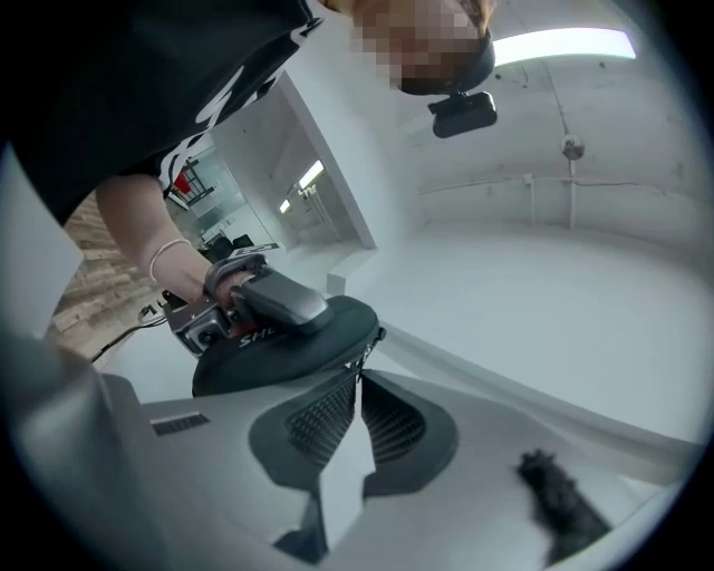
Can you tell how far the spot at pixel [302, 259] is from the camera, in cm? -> From the lens, the spot at pixel [302, 259] is about 389.0 cm away.
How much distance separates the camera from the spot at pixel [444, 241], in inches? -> Measured from the camera, the spot at pixel [444, 241] is 65.8 in away.
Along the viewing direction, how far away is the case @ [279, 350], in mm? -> The range from the camera to the case @ [279, 350] is 97 mm.
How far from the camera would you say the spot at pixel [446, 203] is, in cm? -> The estimated depth of the spot at pixel [446, 203] from the camera is 187.9 cm.
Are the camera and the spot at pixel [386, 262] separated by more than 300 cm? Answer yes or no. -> No
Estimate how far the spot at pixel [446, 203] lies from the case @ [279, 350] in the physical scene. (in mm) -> The case @ [279, 350] and the spot at pixel [446, 203] sit about 2389 mm from each other.
